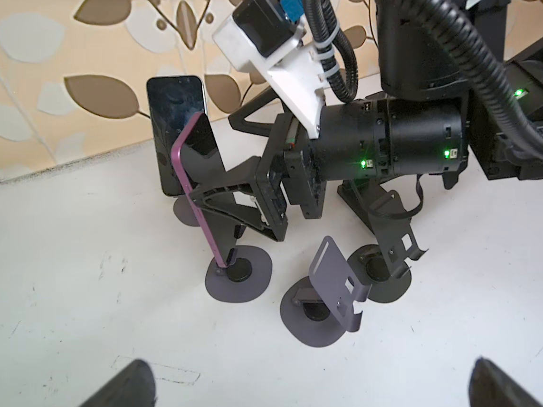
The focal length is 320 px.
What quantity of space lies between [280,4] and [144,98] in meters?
0.519

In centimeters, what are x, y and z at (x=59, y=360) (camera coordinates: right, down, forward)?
(-21.3, 15.0, 36.1)

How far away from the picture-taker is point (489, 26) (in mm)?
162

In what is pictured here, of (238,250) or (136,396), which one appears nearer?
(136,396)

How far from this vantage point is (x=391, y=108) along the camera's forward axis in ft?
0.706

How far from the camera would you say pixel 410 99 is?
0.193m

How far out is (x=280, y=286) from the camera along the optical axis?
40.3 centimetres

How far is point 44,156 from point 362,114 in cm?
60.3

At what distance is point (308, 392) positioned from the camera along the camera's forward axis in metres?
0.316

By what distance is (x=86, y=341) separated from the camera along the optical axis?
14.69 inches

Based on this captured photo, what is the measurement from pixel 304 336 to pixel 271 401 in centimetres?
6.8

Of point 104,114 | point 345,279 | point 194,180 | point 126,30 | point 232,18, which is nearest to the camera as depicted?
point 232,18

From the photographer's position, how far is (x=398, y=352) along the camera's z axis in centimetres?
33.5

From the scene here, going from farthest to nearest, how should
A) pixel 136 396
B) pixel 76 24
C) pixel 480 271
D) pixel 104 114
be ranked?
pixel 104 114 > pixel 76 24 > pixel 480 271 > pixel 136 396

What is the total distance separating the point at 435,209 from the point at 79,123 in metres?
0.631

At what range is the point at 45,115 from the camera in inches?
22.90

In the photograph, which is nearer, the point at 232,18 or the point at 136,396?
the point at 136,396

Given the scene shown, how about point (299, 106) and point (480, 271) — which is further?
point (480, 271)

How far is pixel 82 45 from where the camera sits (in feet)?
1.809

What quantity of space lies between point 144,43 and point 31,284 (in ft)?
1.298

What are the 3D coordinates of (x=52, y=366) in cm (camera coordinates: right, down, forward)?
(-21.6, 15.3, 35.7)

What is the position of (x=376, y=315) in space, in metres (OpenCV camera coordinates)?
(0.127, 0.124, 0.366)

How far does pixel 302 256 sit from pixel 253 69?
10.74 inches
